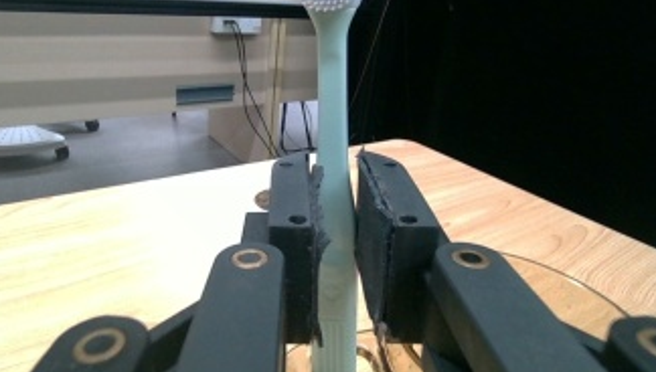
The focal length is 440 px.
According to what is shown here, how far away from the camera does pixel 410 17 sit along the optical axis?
1.48 metres

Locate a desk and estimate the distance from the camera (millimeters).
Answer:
(63, 53), 1215 millimeters

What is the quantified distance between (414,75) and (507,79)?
335 millimetres

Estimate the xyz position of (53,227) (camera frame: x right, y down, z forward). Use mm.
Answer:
(-208, 32, 317)

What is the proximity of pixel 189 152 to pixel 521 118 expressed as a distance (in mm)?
1381

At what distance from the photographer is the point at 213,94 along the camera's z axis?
5.107 ft

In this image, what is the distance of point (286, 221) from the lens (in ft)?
0.26

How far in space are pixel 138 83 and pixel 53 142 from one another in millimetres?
638

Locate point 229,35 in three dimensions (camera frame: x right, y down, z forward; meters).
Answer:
(-0.345, -0.529, 1.493)

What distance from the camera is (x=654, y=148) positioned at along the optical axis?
1.03 m

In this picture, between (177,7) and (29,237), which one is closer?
(29,237)

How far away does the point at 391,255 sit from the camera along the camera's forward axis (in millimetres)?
80

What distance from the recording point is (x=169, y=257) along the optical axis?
0.30 m

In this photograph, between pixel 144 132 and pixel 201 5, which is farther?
pixel 144 132

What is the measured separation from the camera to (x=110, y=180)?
65.59 inches

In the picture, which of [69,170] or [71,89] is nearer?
[71,89]

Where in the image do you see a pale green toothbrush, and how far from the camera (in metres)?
(333,126), 0.103 metres

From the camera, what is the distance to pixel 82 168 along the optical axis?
1728 millimetres

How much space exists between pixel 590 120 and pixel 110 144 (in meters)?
1.87
